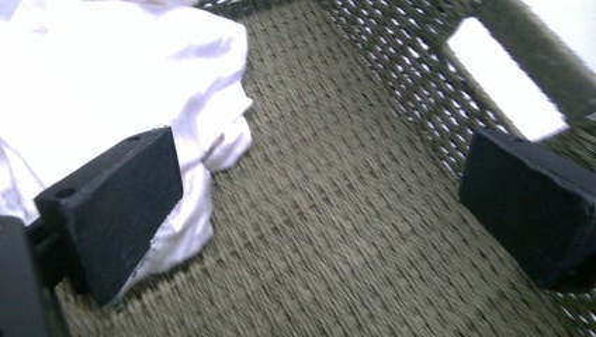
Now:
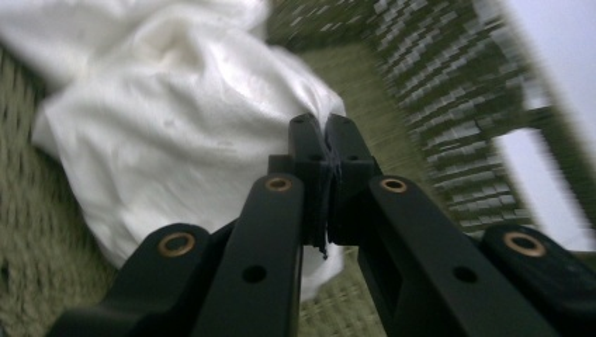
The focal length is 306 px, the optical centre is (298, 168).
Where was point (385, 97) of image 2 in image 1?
[338, 42]
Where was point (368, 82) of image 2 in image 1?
[319, 32]
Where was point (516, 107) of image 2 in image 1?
[454, 6]
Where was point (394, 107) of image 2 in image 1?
[348, 50]
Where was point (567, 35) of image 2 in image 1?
out of view
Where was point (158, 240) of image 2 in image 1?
on the gripper
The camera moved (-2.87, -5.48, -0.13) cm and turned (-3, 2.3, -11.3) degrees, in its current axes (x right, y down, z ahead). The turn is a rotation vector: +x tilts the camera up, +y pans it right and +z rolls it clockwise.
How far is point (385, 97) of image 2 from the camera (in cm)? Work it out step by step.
In image 1: (338, 42)
Lens distortion: small
With the camera's turn undone = (338, 42) rotated by (3, -2.3, 11.3) degrees = (352, 33)
Disparity in y = 33 − 97 = -64 px
Pixels from centre = 33 − 168 = -135 px
Depth = (focal length × move down − pixels from centre × move ahead) ÷ disparity = (306 × (-5.48) − (-135) × (-0.13)) ÷ (-64) = (-1676.88 − 17.55) ÷ (-64) = -1694.43 ÷ (-64) = 26.5 cm
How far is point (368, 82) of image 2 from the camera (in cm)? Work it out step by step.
In image 1: (319, 32)
Lens distortion: small
With the camera's turn undone = (319, 32) rotated by (3, -2.3, 11.3) degrees = (335, 19)
Disparity in y = 19 − 82 = -63 px
Pixels from centre = 19 − 168 = -149 px
Depth = (focal length × move down − pixels from centre × move ahead) ÷ disparity = (306 × (-5.48) − (-149) × (-0.13)) ÷ (-63) = (-1676.88 − 19.37) ÷ (-63) = -1696.25 ÷ (-63) = 26.9 cm
